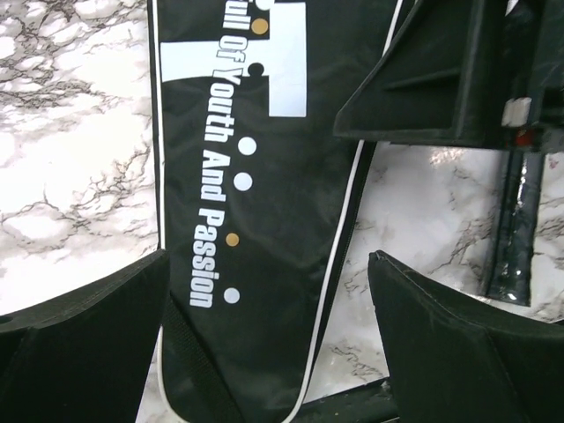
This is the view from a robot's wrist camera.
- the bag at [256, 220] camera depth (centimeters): 22.8
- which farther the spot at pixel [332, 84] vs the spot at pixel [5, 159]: spot at pixel [5, 159]
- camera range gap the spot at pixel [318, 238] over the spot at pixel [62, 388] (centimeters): 15.4
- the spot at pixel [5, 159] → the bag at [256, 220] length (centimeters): 23.1
